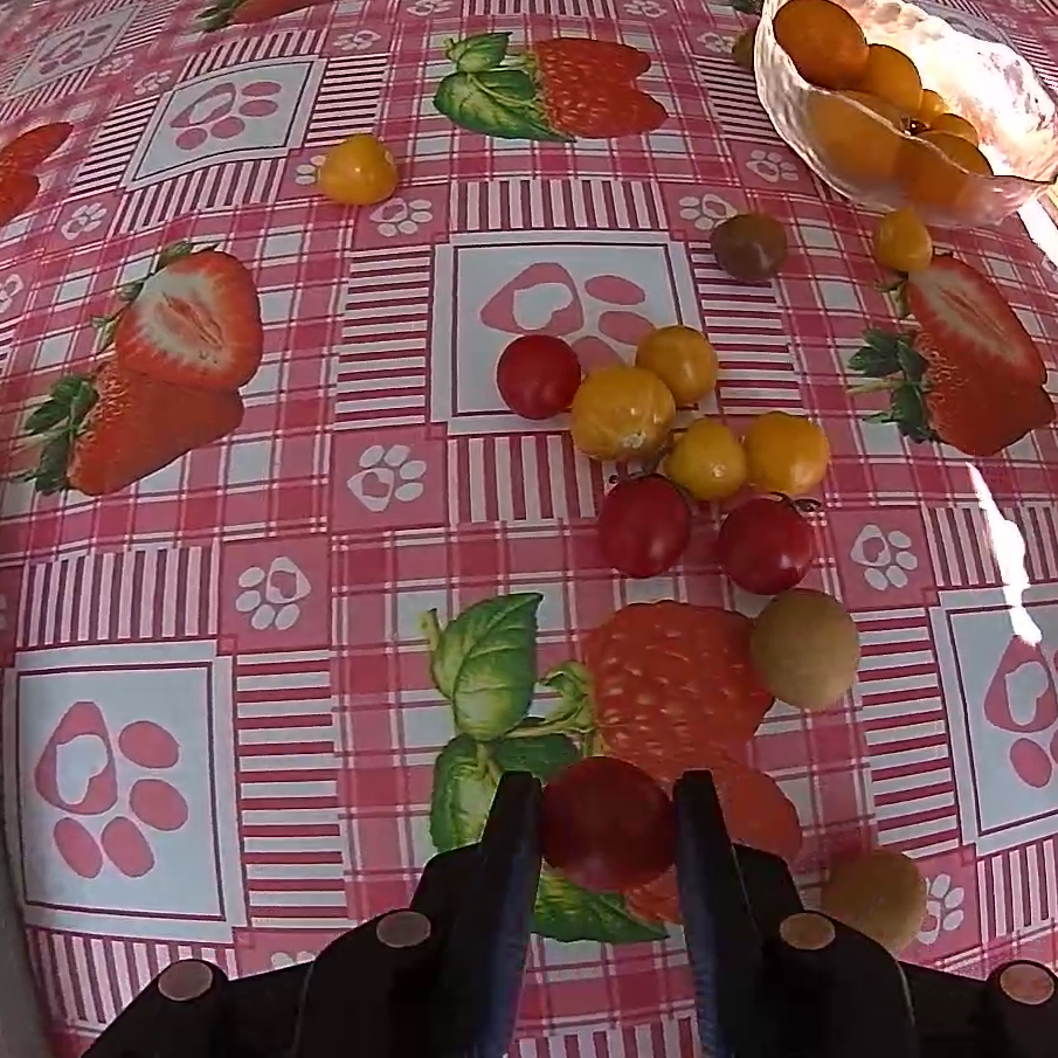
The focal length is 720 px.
1. Which is it in the photo: is the yellow tomato at (623,408) up or down from the red tomato at (610,835)?
up
2. Can you confirm whether the yellow tomato at (623,408) is narrower than 5.2 cm? Return a boolean.
true
